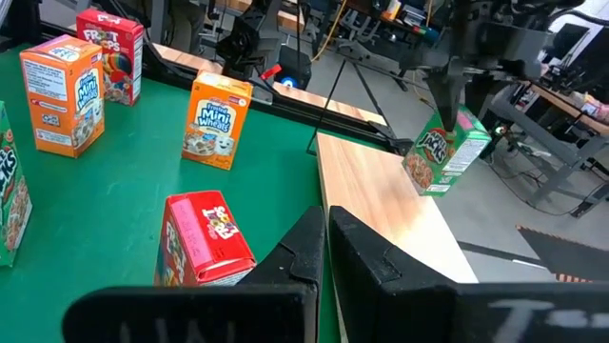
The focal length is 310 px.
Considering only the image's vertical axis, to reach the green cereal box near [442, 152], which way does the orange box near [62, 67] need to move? down
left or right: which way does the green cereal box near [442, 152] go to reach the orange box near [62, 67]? left
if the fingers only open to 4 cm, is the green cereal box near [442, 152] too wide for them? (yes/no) yes
